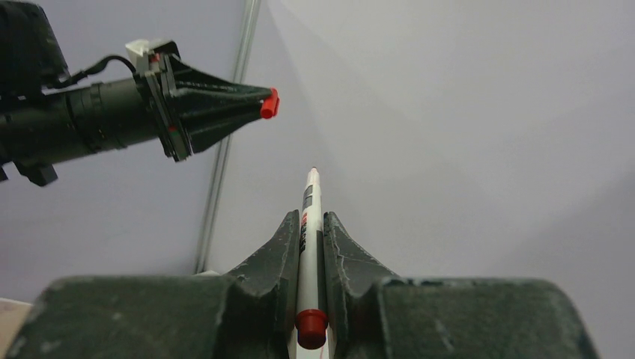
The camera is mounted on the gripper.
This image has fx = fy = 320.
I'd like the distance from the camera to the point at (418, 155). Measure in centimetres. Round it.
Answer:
78cm
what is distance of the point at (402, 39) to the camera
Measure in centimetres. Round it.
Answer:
80cm
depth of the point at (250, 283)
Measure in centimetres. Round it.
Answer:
7cm
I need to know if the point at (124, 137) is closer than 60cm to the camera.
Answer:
yes
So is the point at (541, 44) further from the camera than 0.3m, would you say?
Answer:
yes
